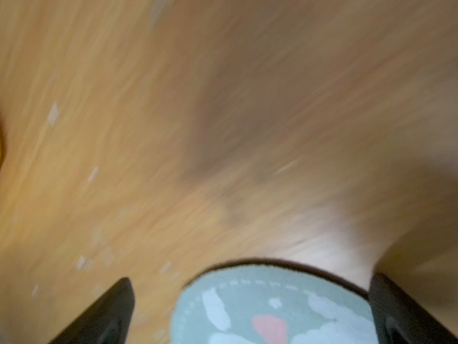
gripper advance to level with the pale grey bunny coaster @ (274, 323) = 1.0 cm
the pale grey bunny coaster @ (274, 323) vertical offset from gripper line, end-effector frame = Down 3.6 cm
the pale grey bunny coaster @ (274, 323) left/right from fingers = Right 1.5 cm
